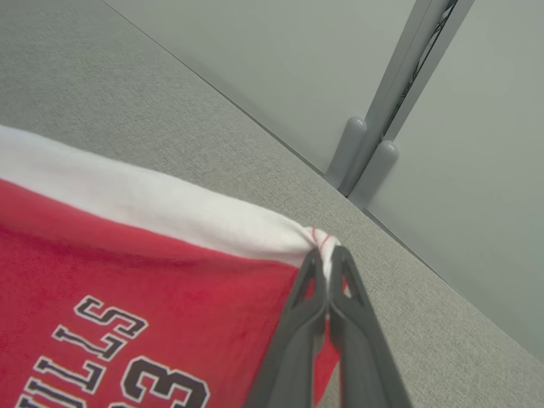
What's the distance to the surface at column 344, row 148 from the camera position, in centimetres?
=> About 58.0 centimetres
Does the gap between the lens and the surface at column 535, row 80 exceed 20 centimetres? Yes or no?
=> Yes
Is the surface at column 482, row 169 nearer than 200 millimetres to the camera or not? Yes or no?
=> No
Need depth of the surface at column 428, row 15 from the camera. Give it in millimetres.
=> About 394 millimetres
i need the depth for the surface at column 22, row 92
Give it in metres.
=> About 0.264 metres
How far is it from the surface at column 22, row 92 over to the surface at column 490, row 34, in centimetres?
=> About 46.0 centimetres
